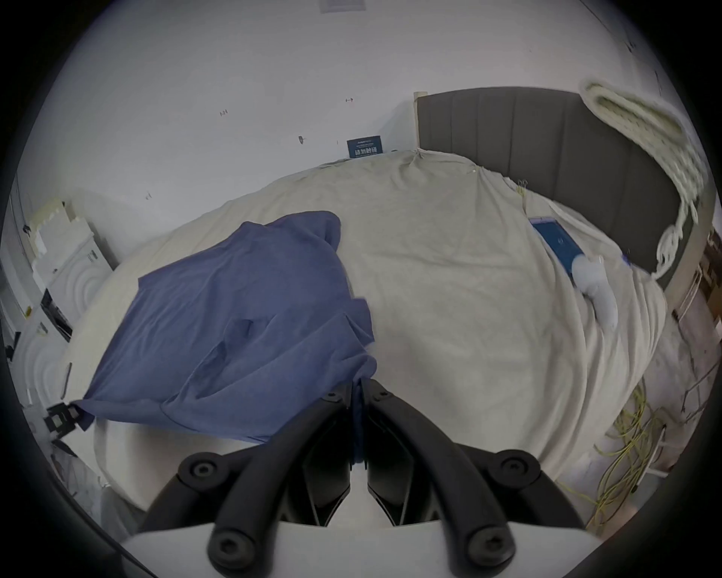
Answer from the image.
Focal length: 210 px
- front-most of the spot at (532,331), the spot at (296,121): The spot at (532,331)
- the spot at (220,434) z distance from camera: 5.9 in
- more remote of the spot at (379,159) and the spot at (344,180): The spot at (379,159)
